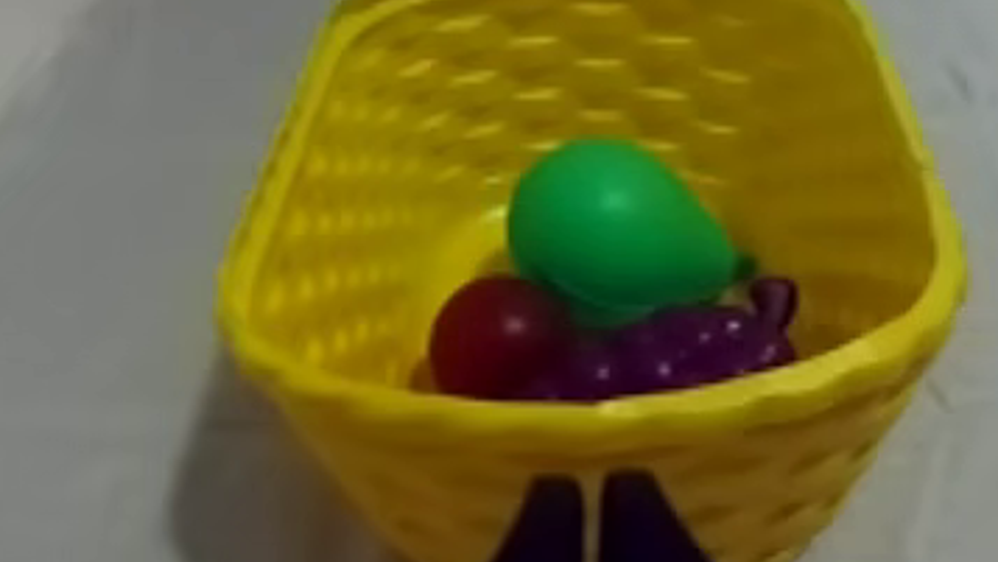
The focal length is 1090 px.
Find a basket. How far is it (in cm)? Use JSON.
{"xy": [859, 118], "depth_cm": 32.5}
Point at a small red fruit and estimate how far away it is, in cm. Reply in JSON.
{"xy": [493, 334], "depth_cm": 32.2}
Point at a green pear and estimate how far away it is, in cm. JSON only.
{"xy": [613, 225], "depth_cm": 32.9}
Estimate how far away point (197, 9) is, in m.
0.618
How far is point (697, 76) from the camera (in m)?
0.388
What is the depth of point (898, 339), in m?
0.227
